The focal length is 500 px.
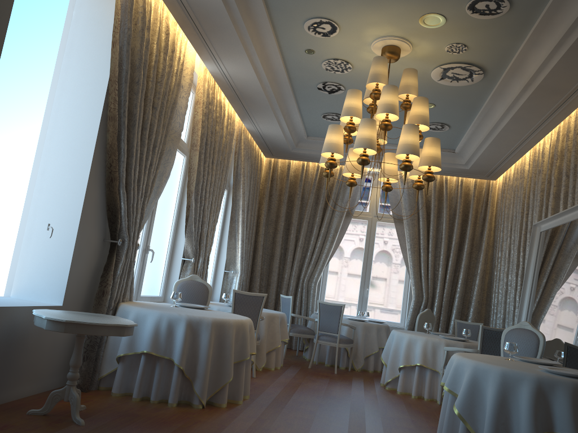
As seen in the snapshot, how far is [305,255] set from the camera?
1085 centimetres

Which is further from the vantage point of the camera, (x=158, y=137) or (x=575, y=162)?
(x=575, y=162)

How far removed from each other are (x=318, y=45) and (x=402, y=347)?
14.1 feet

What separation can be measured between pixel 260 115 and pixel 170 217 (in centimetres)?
238

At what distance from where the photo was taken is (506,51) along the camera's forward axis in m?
5.91

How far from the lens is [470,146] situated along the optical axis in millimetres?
9131

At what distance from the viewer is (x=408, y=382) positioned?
23.1ft

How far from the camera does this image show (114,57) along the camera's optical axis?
4828 millimetres

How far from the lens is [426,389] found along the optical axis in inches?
268

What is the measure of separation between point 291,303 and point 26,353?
531 centimetres

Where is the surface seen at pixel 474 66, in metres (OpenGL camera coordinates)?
(2.33, 1.89, -6.30)

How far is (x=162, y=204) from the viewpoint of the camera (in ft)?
25.1

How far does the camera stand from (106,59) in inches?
195

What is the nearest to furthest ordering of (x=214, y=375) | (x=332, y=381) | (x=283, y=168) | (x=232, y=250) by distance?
(x=214, y=375)
(x=332, y=381)
(x=232, y=250)
(x=283, y=168)

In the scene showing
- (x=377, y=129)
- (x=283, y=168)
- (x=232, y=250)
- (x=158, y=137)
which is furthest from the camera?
(x=283, y=168)

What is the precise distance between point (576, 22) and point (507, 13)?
0.66 metres

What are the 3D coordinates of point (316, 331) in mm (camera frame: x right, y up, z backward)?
(496, -2089, -9061)

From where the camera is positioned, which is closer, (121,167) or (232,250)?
(121,167)

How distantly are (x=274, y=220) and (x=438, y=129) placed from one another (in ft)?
13.6

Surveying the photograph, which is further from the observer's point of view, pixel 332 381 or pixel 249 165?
pixel 249 165

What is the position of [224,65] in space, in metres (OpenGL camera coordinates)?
(-0.87, 2.05, -6.76)

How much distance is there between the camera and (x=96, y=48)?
499 cm

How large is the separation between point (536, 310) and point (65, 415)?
568cm
